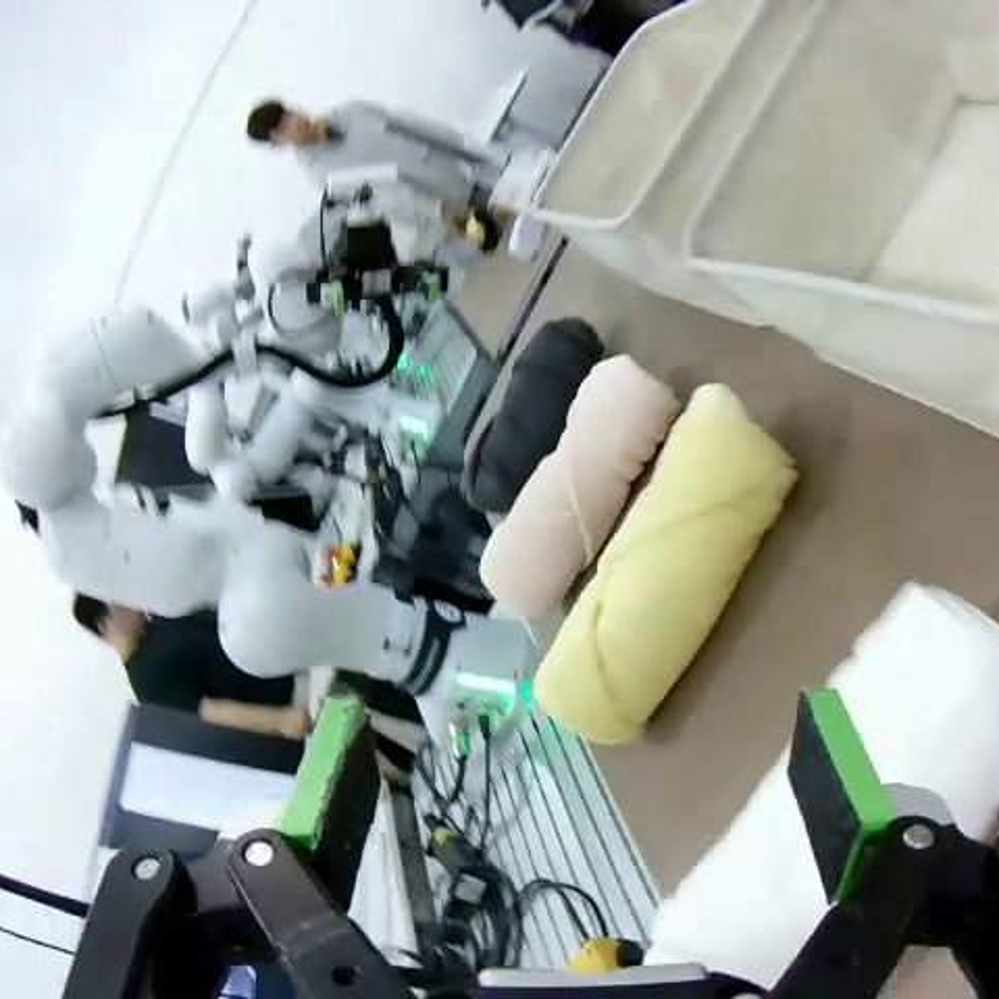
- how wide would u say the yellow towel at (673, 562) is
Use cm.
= 7.7
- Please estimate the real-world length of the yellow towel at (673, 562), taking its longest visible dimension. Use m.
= 0.216
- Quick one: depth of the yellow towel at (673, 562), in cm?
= 42.6
